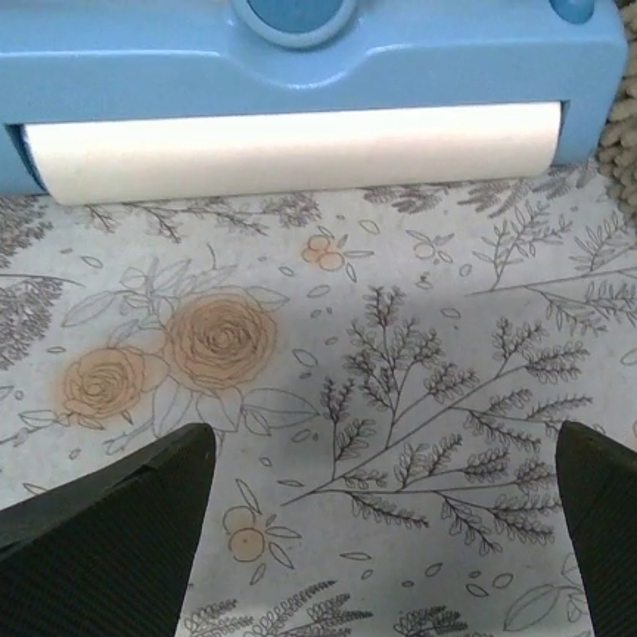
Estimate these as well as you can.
<question>Need the white roll near (124, 161)'s length.</question>
<answer>around 17.4 cm</answer>
<question>Depth reading at the white roll near (124, 161)?</question>
<answer>Its depth is about 18.4 cm.</answer>
